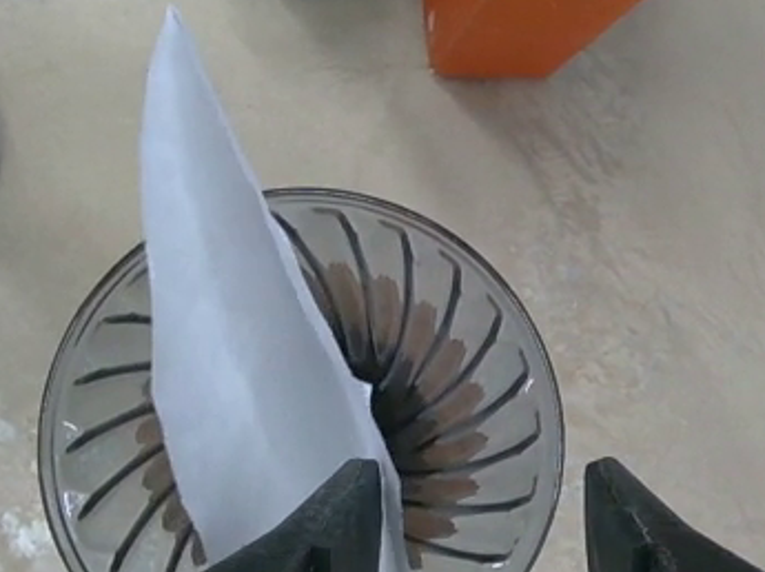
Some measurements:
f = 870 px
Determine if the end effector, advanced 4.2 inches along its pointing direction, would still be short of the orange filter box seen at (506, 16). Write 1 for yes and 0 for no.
1
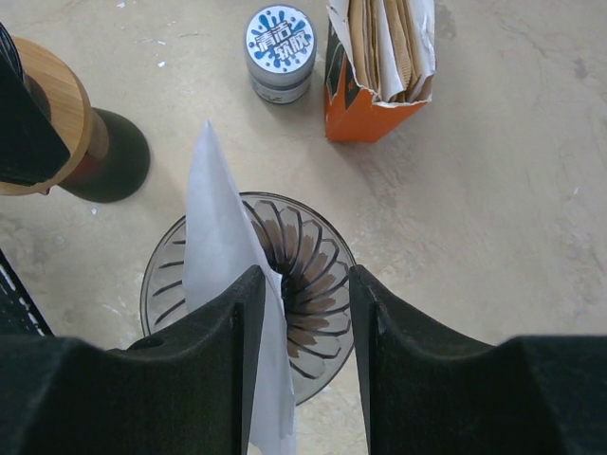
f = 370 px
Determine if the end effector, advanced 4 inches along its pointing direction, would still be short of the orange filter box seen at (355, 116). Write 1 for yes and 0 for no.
1
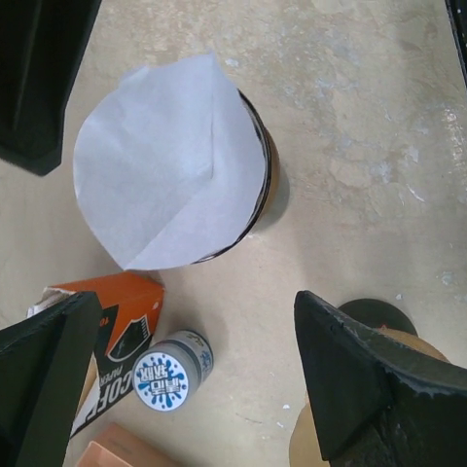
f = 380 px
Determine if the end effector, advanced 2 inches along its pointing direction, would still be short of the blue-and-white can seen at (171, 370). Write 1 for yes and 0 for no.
1
